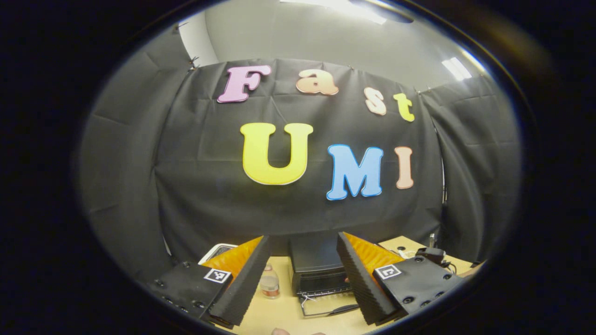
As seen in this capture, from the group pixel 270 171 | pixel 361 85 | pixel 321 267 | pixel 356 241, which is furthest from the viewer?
pixel 361 85

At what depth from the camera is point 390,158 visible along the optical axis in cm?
79.8

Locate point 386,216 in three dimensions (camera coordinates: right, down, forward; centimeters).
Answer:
(55.4, 32.5, 77.9)

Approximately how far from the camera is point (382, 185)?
78.6 centimetres

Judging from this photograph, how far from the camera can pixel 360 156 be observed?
0.77 m

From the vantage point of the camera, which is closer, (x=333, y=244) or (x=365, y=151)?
(x=333, y=244)

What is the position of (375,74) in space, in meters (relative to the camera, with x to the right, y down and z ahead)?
(0.634, -0.903, 0.852)

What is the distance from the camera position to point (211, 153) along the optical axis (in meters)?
0.65

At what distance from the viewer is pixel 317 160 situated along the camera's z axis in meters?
0.73

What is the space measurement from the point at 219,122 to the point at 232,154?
21.8cm

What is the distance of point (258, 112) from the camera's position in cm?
69.6

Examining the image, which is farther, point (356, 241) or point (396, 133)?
point (396, 133)

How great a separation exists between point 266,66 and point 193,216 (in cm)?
108.3

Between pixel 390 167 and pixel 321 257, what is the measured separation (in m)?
0.72

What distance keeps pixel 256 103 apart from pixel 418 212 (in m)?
1.38

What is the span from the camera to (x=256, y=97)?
697 mm

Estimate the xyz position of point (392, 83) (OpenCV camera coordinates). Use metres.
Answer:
(0.771, -0.811, 0.838)

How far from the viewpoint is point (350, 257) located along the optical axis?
0.09 m

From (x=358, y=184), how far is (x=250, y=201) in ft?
1.87

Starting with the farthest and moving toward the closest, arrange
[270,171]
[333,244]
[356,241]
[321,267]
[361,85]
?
1. [361,85]
2. [270,171]
3. [333,244]
4. [321,267]
5. [356,241]

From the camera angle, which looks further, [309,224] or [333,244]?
[309,224]

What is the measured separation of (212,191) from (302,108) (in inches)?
26.35

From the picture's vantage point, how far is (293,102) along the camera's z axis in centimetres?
72.2
